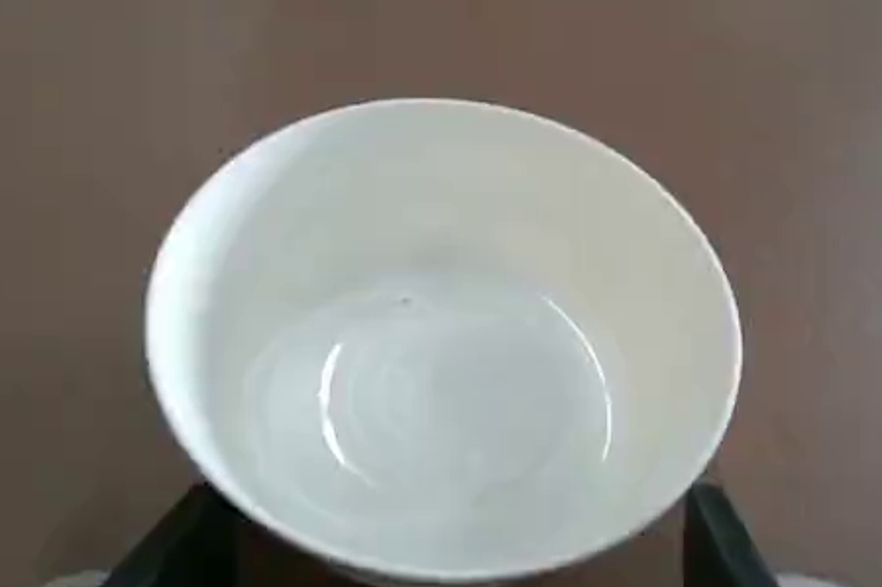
I'm the arm. In my wrist camera, how far is the white bowl at (444, 338) above or below where I'm pointing in centimeters? Format: JSON Positive means up.
=> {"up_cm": 2.2}
Tell me the distance from the viewpoint to the white bowl at (444, 338). Measure in centimeters. Format: JSON
=> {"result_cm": 19.8}
How far should the hand move laterally to line up with the white bowl at (444, 338) in centimeters? Format: JSON Count right as positive.
=> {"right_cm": -0.8}
